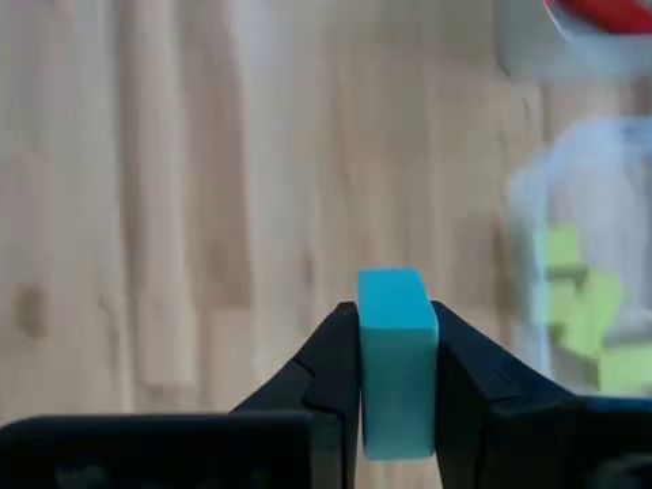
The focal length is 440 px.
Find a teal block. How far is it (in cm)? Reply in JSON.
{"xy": [394, 356], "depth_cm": 8.3}
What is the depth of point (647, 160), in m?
0.342
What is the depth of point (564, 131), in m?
0.336
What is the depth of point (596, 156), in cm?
33.9
